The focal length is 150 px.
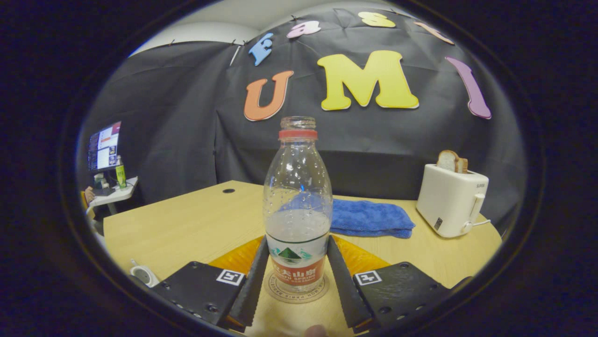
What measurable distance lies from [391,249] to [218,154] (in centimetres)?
116.7

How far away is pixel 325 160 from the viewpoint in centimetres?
55.1

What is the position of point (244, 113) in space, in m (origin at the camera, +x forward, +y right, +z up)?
(0.794, -0.334, 0.399)

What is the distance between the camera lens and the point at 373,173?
1.553 ft

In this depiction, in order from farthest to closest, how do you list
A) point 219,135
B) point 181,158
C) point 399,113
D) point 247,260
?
point 219,135, point 181,158, point 399,113, point 247,260

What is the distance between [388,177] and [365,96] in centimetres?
33.5

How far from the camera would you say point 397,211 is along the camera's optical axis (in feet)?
1.130

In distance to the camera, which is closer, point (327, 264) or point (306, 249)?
point (306, 249)

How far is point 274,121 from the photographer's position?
0.669 m

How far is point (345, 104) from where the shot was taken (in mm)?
478

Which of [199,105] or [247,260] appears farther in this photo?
[199,105]

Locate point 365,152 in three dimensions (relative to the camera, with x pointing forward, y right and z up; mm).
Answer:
(467, 220, 75)

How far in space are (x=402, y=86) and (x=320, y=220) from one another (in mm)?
562

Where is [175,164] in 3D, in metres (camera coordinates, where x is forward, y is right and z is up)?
(0.778, -0.869, 0.061)

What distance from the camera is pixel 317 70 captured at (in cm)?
52.1

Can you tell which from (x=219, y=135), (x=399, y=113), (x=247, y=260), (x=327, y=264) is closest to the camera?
(x=247, y=260)

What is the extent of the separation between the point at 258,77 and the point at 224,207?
0.859m

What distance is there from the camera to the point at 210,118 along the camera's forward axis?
0.958m

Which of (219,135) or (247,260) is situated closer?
(247,260)

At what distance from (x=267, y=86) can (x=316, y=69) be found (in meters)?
0.305

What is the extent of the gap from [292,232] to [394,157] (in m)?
0.457

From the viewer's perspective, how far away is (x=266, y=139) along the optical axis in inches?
27.66

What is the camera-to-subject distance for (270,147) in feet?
2.273
